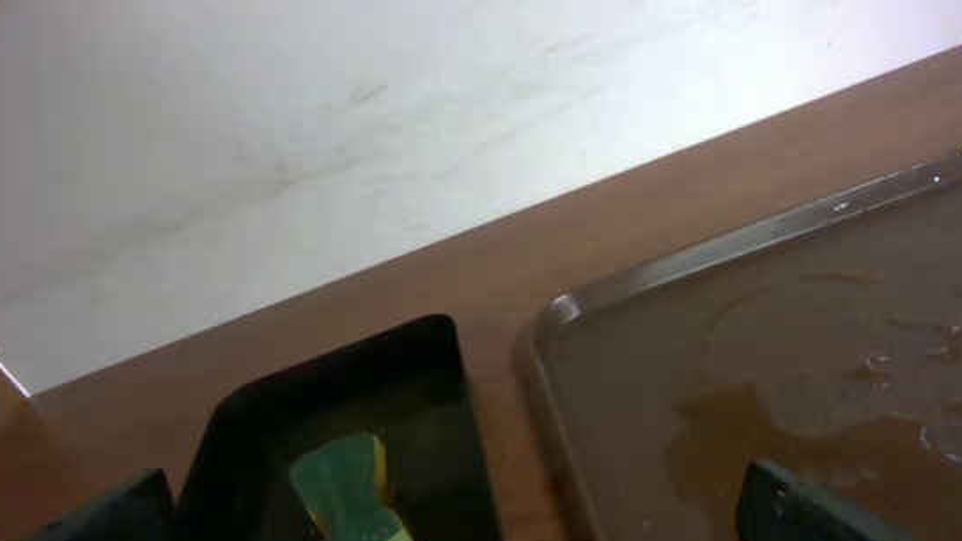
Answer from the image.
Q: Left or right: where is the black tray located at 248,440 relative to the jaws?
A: left
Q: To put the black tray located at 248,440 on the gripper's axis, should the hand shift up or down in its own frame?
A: down
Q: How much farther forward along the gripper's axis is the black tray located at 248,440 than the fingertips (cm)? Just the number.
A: 25.5
